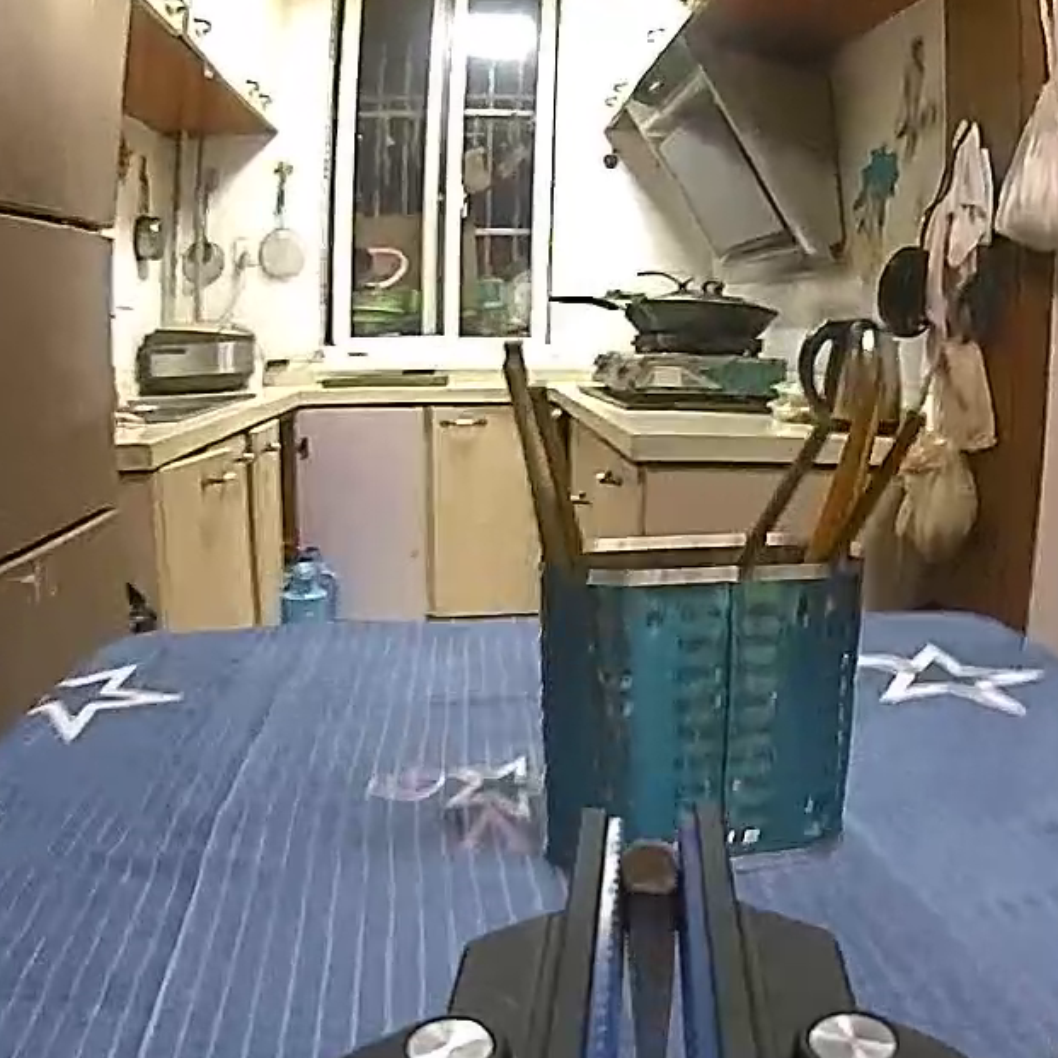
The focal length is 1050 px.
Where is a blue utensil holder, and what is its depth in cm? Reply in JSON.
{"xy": [690, 684], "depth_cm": 44.9}
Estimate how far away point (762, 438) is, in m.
1.728
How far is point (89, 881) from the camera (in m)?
0.427
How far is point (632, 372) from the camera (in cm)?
229.2
